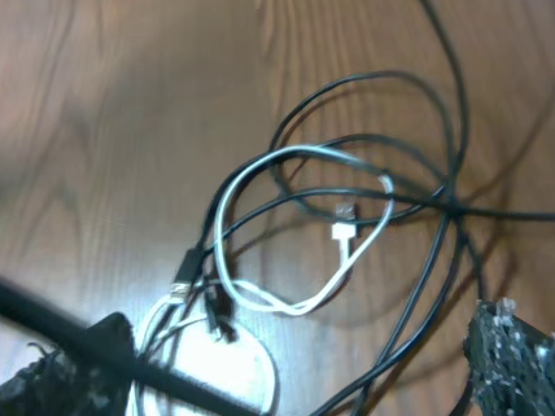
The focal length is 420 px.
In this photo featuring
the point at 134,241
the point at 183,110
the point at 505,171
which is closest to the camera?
the point at 505,171

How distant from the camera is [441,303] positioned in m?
0.243

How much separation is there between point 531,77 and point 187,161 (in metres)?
0.266

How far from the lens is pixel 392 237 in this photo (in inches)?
10.64

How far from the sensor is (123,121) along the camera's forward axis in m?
0.403

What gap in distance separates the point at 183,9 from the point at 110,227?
0.809ft

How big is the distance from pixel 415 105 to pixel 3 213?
0.388 m

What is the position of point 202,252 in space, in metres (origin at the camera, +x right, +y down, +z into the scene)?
(-0.053, 0.032, 0.308)

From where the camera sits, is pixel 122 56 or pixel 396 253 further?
pixel 122 56

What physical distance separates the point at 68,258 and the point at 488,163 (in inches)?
13.10

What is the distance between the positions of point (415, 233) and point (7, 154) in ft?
1.372

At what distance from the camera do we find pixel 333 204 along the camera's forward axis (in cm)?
29.4

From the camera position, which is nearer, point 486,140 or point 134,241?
point 486,140

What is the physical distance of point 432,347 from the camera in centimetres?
23.7

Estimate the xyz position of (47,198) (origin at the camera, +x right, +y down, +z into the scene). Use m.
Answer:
(-0.214, -0.009, 0.396)

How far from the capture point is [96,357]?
0.078m

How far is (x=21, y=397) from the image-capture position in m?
0.063

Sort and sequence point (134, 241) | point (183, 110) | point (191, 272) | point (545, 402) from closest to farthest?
point (545, 402) < point (191, 272) < point (134, 241) < point (183, 110)

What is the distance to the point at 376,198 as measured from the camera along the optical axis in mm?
284

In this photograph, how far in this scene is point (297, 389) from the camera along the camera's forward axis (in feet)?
0.832

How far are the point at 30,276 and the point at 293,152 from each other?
0.249 metres

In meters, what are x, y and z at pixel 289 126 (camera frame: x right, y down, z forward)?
(0.010, -0.065, 0.334)

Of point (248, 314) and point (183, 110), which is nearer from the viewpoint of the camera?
point (248, 314)
